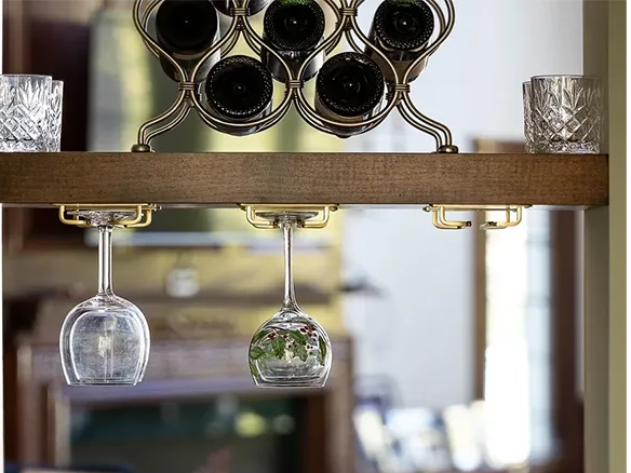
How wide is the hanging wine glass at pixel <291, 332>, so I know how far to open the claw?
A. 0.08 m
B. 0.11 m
A
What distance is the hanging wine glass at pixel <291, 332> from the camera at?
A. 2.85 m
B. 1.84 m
A
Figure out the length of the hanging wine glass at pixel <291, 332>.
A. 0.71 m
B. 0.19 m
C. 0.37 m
B
